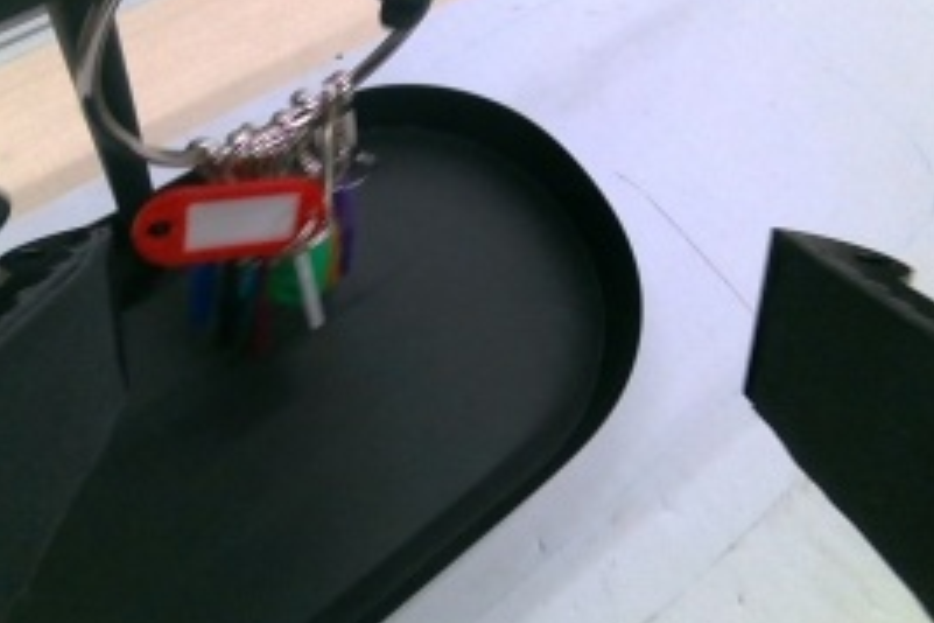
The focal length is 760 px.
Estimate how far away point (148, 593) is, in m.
0.238
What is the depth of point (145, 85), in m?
0.336
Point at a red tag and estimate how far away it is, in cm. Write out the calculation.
Location: (208, 222)
Edge pixels: (133, 230), (325, 213)
Apparent size = √((325 - 133)² + (230 - 213)²) = 193 px
Physical size ≈ 4.7 cm
Depth = focal length · physical size / apparent size = 760 · 4.7 / 193 = 18.5 cm
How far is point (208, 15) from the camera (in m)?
0.355
